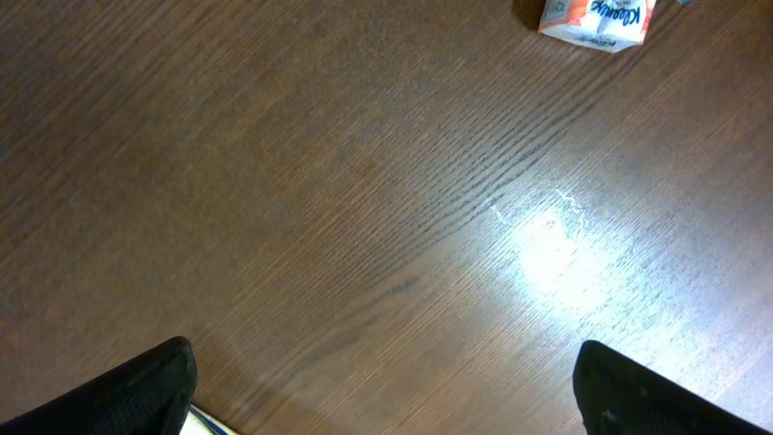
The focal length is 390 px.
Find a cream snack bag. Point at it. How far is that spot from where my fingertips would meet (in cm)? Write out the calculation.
Where the fingertips would meet: at (382, 360), depth ≈ 9.5 cm
Cream snack bag: at (602, 24), depth ≈ 20.3 cm
Ahead = object depth - fingertip depth = 20.3 - 9.5 = 10.8 cm
Right of the fingertips ≈ 11.5 cm
Down from the fingertips ≈ -13.5 cm
Total distance = √(ahead² + right² + down²) = √(10.8² + 11.5² + (-13.5)²) = 20.8 cm
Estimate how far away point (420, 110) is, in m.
0.227
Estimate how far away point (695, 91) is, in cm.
26.3
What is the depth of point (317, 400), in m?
0.253
